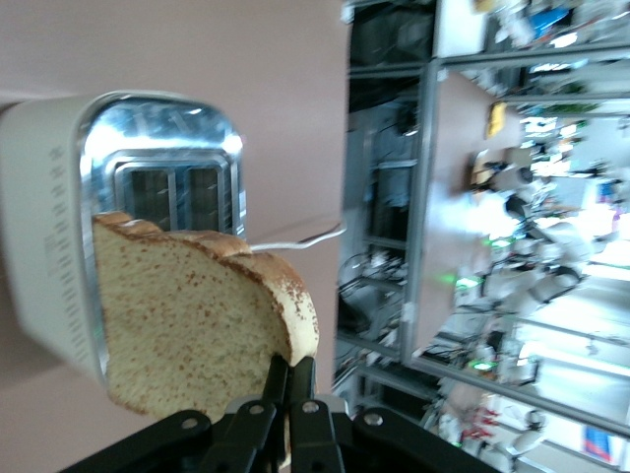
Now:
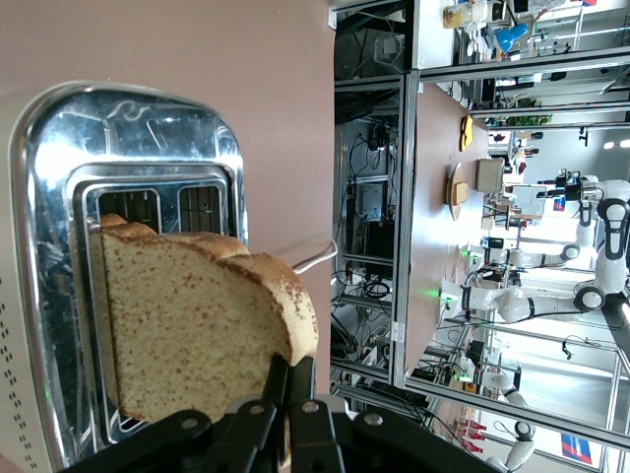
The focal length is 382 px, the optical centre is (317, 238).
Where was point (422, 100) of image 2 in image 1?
[444, 87]
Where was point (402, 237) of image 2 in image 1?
[414, 223]
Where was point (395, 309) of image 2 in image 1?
[405, 292]
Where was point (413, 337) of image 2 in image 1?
[425, 320]
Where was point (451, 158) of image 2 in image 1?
[474, 146]
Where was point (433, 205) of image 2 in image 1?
[452, 192]
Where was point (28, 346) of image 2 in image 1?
[80, 273]
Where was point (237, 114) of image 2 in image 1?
[251, 105]
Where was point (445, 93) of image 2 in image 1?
[469, 81]
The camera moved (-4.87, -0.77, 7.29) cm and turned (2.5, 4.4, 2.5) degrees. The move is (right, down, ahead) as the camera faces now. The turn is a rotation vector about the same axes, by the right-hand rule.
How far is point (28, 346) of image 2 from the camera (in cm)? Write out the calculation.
Same point in image 1: (80, 273)
Lens distortion: small
Corrected for the turn = (80, 273) rotated by (-2.5, -4.4, -2.5) degrees = (38, 304)
Parallax in y = 304 - 346 = -42 px
Pixels from centre = 304 - 238 = 66 px
Depth = (focal length * move down - pixels from centre * move ahead) / parallax = (382 * (-0.77) - 66 * 7.29) / (-42) = (-294.14 - 481.14) / (-42) = -775.28 / (-42) = 18.5 cm
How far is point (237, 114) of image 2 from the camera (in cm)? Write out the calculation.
Same point in image 1: (251, 105)
Lens distortion: small
Corrected for the turn = (251, 105) rotated by (-2.5, -4.4, -2.5) degrees = (216, 125)
Parallax in x = 216 - 237 = -21 px
Pixels from centre = 216 - 317 = -101 px
Depth = (focal length * move right - pixels from centre * move ahead) / parallax = (382 * (-4.87) - (-101) * 7.29) / (-21) = (-1860.34 - (-736.29)) / (-21) = -1124.05 / (-21) = 53.5 cm
